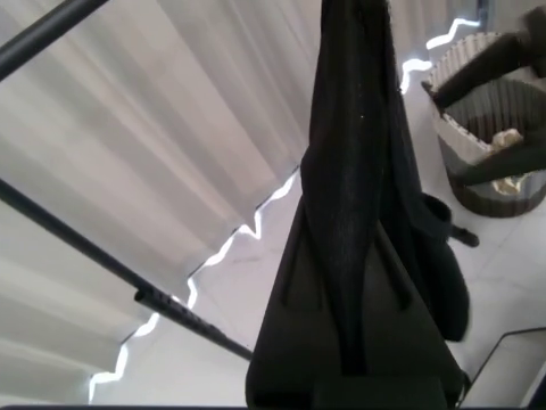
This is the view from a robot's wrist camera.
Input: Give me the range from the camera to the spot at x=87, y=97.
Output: 110.6cm
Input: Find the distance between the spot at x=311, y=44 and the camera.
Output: 144.9cm
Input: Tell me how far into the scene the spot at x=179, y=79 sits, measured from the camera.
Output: 124.2cm
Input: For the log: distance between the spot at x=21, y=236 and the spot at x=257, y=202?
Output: 89.0cm
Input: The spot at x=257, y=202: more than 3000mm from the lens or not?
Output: nope
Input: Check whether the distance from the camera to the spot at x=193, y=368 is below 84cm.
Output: nope
